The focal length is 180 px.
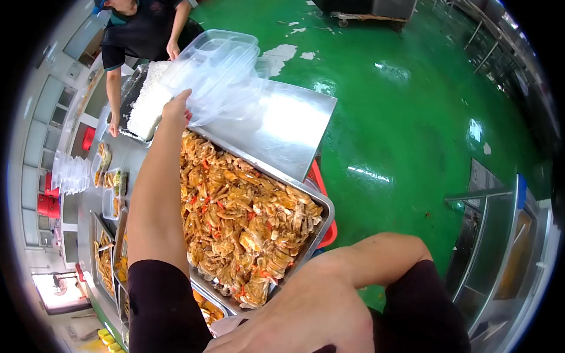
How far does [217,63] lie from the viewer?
406 mm

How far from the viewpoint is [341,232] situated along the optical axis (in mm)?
1298

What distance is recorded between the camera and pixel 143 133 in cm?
55.3

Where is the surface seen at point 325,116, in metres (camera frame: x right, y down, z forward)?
(0.115, -0.164, 0.468)

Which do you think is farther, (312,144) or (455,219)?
(455,219)

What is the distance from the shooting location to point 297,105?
48.8 centimetres

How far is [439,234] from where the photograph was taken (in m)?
1.091

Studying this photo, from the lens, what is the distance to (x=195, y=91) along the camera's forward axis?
407 mm

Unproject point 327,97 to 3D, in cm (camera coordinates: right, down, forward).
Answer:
(12.6, -22.8, 47.6)

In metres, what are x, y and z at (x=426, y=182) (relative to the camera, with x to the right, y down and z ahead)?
(1.160, 0.037, 1.138)

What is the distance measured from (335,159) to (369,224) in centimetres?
55.4

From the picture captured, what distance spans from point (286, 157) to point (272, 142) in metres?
0.059

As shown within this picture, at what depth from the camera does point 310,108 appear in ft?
1.572

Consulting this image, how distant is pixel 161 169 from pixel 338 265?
0.236 m

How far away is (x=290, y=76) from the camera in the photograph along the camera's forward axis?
1.504 metres

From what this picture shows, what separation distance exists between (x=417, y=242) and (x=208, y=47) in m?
0.684

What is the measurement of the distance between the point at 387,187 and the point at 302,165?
106.1cm

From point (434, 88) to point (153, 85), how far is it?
97.99 inches

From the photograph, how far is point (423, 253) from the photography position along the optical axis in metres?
0.187
